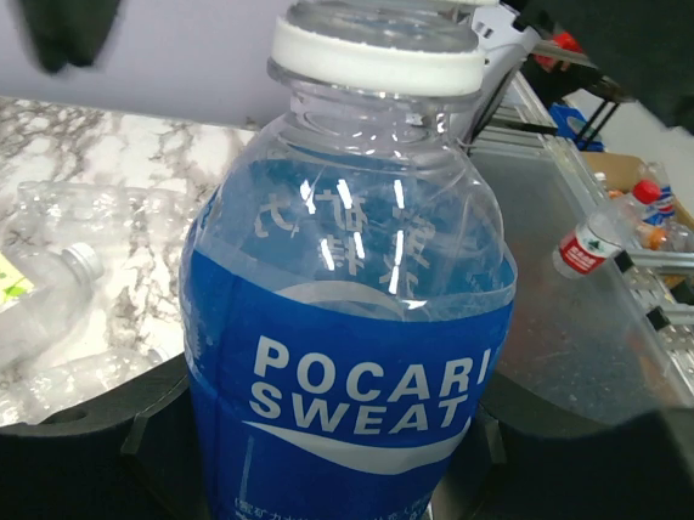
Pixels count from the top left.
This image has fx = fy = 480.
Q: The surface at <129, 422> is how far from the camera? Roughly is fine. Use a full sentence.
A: In camera coordinates, the surface at <129, 422> has a depth of 7 centimeters.
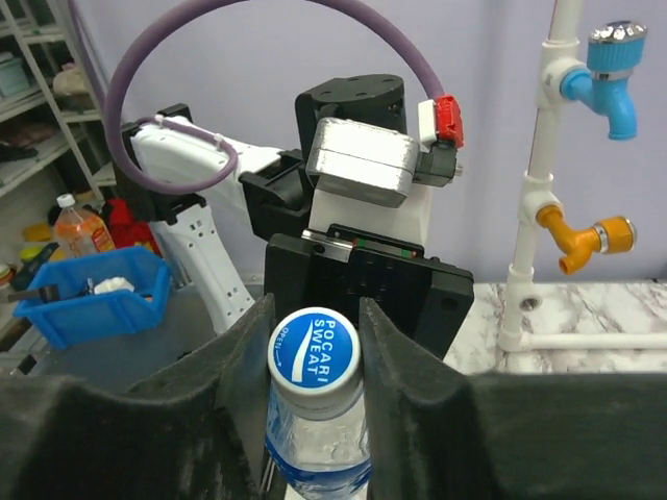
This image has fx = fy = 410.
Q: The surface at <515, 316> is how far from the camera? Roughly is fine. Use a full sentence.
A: In camera coordinates, the surface at <515, 316> has a depth of 63 centimeters.
